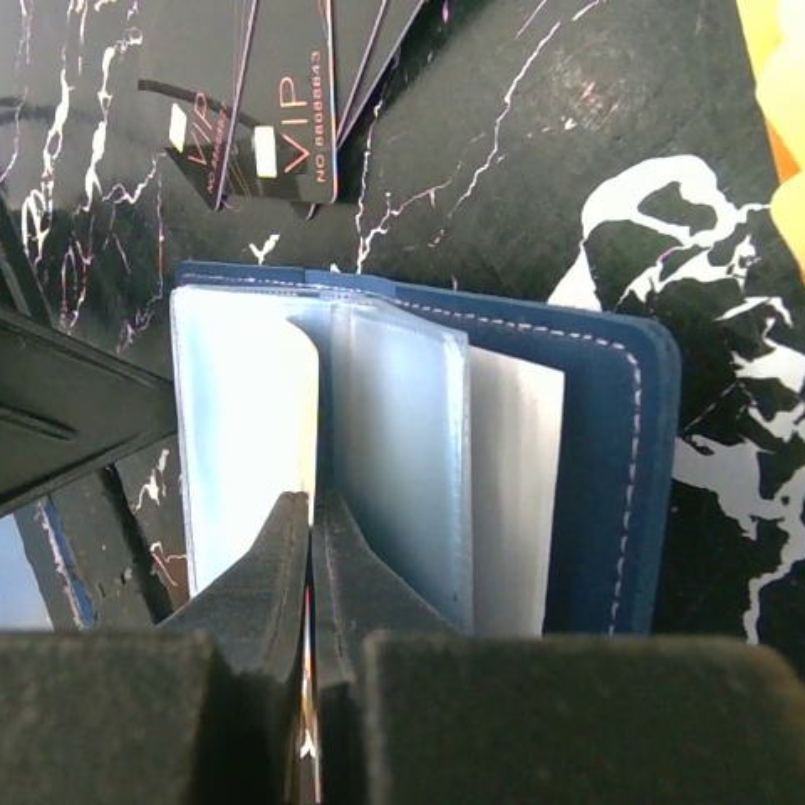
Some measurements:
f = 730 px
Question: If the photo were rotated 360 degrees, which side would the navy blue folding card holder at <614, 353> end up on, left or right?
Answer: right

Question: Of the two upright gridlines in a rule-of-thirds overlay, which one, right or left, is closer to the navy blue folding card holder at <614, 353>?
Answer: right

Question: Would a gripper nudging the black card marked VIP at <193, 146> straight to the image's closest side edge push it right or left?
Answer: left

